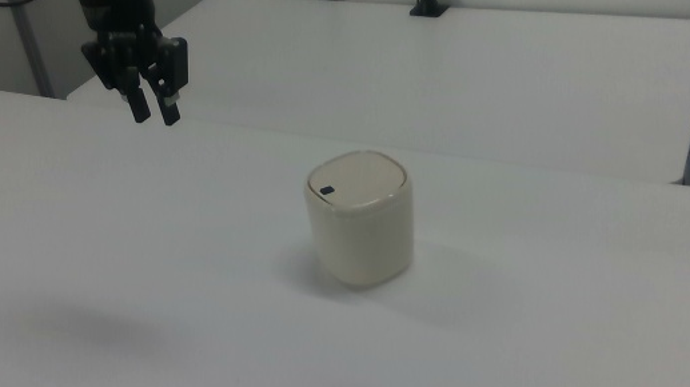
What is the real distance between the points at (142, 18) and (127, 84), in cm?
9.7
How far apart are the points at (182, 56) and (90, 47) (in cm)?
12.1
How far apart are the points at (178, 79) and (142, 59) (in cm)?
4.5
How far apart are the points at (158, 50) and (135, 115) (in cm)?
9.5
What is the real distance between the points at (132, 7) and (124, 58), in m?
0.07
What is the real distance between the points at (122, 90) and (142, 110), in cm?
3.5
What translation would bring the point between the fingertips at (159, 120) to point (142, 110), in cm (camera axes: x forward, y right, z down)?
0.3, -2.1, -1.3
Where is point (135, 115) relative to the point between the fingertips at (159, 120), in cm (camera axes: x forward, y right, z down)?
-0.2, -2.8, -0.6
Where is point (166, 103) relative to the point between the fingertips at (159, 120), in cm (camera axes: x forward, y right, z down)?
-3.3, 1.4, -1.7
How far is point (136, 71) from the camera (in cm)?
94.0
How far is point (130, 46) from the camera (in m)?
0.88
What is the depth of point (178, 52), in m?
0.88
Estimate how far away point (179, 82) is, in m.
0.91
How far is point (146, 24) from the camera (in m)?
0.87
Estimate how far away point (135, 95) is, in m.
0.95
